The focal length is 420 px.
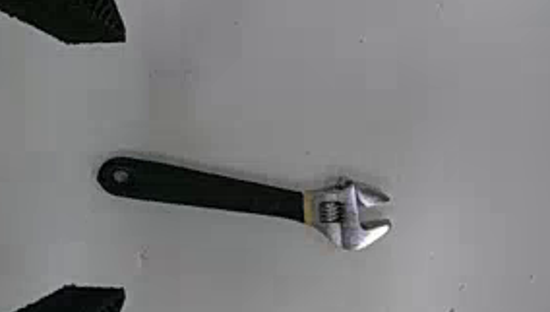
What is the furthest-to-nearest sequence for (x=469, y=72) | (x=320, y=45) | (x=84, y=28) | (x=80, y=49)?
(x=469, y=72)
(x=320, y=45)
(x=80, y=49)
(x=84, y=28)

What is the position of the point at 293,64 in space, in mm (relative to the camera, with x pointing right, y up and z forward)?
(11, 55, 256)

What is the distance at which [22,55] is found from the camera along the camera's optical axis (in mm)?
228

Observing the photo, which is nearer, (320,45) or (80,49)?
(80,49)

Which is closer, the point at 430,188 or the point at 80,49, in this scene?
the point at 80,49

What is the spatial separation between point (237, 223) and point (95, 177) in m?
0.094

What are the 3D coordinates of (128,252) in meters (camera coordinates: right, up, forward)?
(-0.096, -0.064, 0.277)

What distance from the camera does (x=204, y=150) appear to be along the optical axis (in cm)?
26.3

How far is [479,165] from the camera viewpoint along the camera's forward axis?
30.3 cm

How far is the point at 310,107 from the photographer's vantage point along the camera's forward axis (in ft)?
0.875

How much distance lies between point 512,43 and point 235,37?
0.183 m

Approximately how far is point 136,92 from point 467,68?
211 millimetres

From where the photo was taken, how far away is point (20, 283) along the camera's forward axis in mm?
271

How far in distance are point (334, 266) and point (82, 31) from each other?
224mm

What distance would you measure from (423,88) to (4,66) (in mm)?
248

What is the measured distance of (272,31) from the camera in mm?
247

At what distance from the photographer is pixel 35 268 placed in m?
0.269

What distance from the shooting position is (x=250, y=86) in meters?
0.255

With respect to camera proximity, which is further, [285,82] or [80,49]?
[285,82]

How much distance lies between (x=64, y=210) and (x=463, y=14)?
0.278 meters

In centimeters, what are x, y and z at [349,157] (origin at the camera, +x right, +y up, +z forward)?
(5.0, -0.1, 28.3)

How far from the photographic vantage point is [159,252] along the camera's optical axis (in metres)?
0.281

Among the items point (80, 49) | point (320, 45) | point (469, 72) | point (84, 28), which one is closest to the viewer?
point (84, 28)
